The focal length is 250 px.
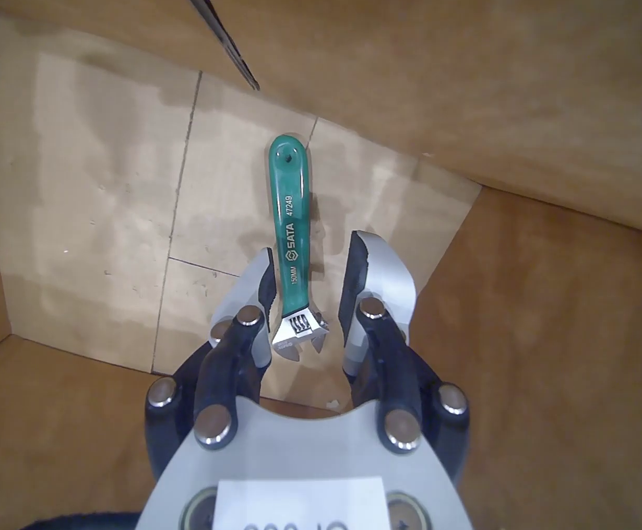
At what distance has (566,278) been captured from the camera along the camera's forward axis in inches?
3.80

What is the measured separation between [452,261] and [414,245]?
0.085 ft

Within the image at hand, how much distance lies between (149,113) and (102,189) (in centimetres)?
5.5

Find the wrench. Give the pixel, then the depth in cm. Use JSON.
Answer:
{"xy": [290, 233], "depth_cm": 14.8}

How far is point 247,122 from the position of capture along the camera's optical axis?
12.9 cm

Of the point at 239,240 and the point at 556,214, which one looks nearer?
the point at 556,214

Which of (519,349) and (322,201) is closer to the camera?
(519,349)

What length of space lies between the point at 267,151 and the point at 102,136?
0.091 m

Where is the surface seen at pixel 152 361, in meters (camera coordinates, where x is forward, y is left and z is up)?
(0.200, 0.138, -0.079)

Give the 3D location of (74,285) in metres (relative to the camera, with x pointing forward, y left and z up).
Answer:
(0.165, 0.173, -0.015)

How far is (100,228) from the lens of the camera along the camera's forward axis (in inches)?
5.88

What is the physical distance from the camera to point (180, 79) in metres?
0.118

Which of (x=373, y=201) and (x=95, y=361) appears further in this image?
(x=95, y=361)

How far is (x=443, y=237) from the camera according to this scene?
0.166 metres

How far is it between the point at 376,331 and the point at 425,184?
107mm

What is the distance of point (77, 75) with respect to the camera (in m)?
0.111

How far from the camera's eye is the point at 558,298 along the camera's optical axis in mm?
98

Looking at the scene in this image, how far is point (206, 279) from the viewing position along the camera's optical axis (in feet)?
0.555
